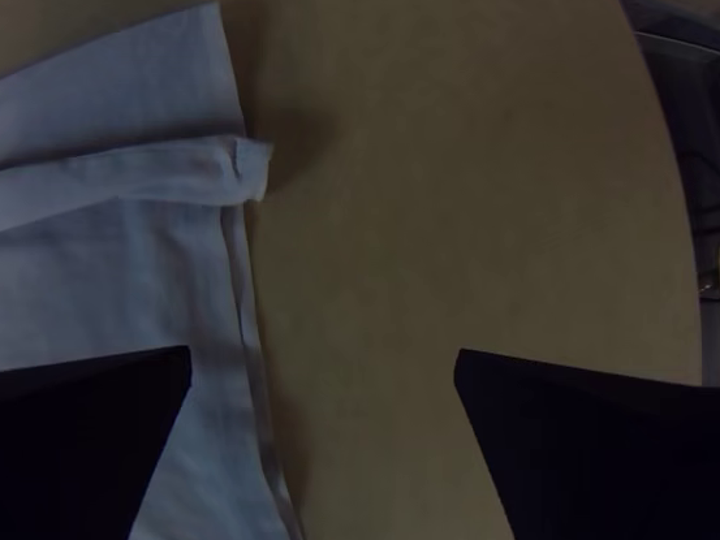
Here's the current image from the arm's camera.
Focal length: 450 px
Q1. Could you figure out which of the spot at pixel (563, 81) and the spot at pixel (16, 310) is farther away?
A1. spot at pixel (563, 81)

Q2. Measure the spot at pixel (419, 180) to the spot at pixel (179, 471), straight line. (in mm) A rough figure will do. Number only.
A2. 198

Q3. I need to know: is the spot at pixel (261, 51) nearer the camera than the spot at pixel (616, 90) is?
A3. yes

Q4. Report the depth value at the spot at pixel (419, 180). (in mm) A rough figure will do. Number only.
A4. 230

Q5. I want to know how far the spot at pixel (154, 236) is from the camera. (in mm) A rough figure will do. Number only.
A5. 204

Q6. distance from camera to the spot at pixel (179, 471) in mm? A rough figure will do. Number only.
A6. 202

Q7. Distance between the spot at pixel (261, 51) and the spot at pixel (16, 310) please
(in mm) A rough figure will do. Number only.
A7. 199

